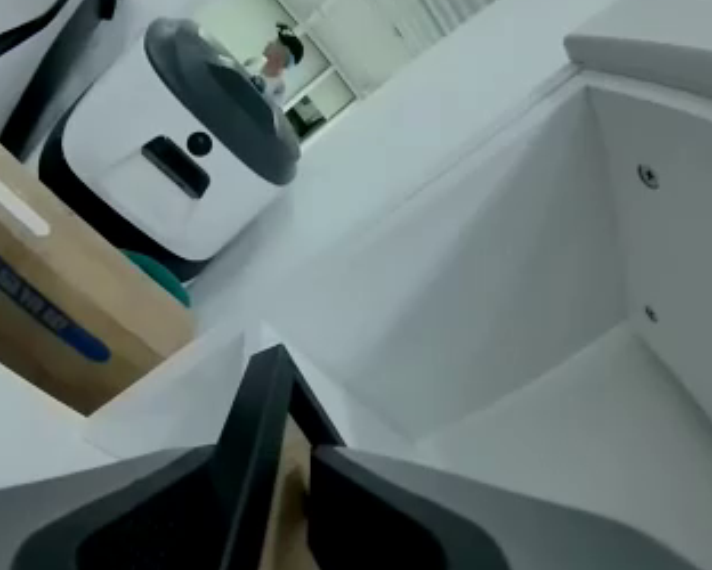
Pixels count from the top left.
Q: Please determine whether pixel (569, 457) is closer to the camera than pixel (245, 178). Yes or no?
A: Yes
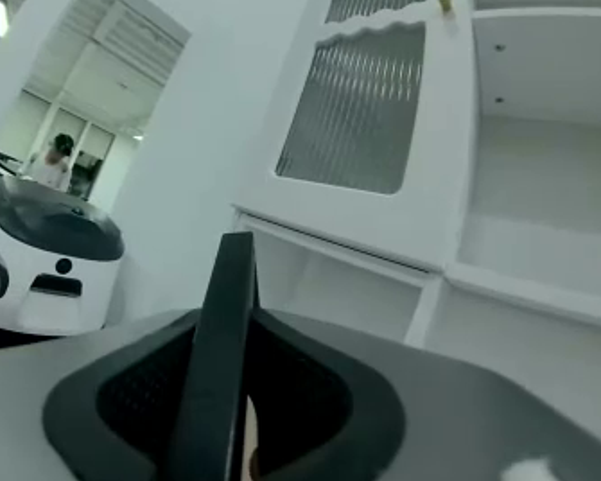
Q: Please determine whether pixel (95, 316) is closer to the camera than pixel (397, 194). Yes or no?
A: No
